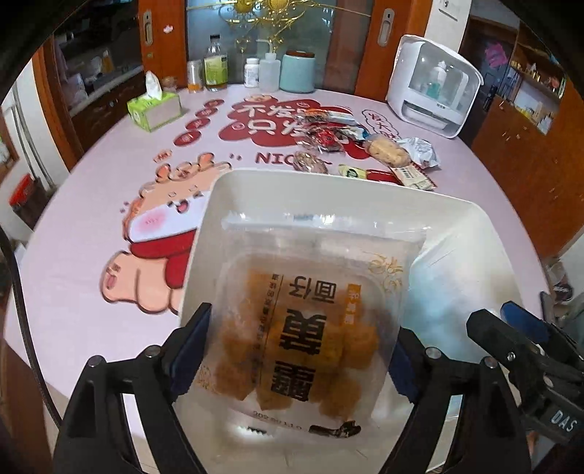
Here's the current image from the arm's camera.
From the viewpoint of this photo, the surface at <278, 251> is 94 mm away.
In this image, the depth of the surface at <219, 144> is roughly 357 mm.
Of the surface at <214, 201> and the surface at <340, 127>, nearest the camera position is the surface at <214, 201>.
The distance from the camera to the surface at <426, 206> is 212 mm.
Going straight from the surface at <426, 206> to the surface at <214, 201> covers 215 mm.
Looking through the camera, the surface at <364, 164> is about 362 mm away.
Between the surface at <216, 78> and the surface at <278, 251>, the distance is 694 mm.
